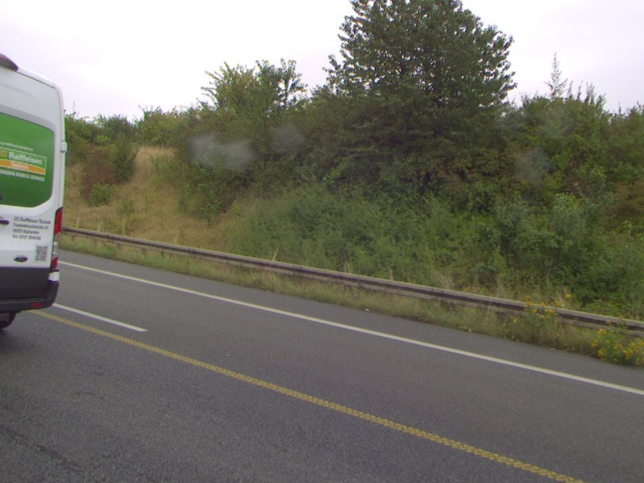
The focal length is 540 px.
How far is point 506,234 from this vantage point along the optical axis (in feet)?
53.7

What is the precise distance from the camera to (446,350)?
28.7 feet

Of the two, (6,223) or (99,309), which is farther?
(99,309)

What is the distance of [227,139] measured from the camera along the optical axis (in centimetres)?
2832

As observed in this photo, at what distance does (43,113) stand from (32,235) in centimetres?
113

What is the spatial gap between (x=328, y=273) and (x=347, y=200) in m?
7.25

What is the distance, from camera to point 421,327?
11.3 meters

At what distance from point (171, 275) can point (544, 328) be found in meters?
9.67

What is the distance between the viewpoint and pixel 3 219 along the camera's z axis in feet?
16.2

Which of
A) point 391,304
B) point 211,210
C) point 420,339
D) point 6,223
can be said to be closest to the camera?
point 6,223

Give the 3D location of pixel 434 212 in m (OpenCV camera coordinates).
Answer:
(3.77, -0.93, 18.25)

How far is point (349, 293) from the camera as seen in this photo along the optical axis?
553 inches

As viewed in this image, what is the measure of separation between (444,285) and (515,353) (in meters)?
6.09

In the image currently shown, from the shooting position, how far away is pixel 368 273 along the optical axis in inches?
557

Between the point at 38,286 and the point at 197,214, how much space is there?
2014 centimetres

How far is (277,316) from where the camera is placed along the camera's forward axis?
1031 centimetres

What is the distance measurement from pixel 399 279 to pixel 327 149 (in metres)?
8.76

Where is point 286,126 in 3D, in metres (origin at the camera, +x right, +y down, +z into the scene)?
(-1.58, -5.00, 24.65)

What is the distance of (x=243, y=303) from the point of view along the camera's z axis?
448 inches

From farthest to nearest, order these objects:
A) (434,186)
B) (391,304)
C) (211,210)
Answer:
1. (211,210)
2. (434,186)
3. (391,304)

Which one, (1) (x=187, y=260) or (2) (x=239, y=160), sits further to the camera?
(2) (x=239, y=160)

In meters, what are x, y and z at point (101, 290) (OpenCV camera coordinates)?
(-4.26, 0.91, 10.55)

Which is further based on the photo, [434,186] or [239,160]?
[239,160]
